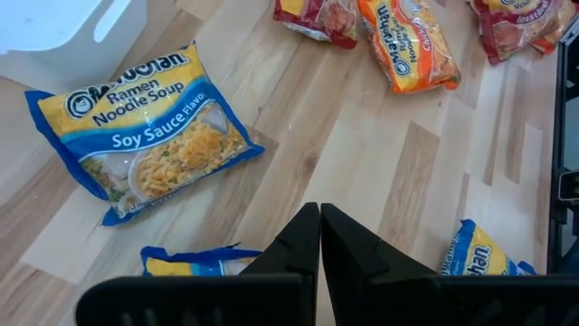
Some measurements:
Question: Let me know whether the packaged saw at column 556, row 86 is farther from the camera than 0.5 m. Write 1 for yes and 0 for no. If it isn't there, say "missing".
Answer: missing

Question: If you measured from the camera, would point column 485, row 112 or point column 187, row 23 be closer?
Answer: Point column 187, row 23

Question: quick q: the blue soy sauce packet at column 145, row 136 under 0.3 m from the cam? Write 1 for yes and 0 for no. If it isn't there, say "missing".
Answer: 1

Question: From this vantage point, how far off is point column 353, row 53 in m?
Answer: About 0.368 m

